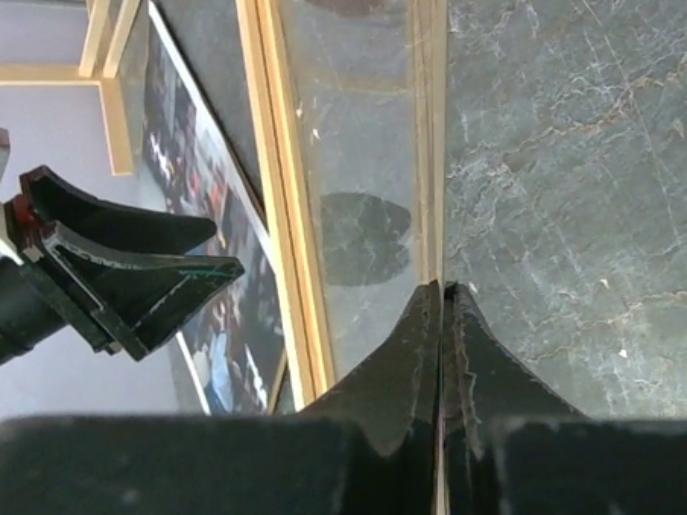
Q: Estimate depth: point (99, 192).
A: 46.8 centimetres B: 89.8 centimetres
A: B: 89.8 centimetres
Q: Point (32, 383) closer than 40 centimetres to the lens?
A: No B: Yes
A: A: No
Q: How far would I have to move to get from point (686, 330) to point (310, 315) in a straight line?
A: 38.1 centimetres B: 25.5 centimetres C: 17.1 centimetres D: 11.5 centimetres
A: B: 25.5 centimetres
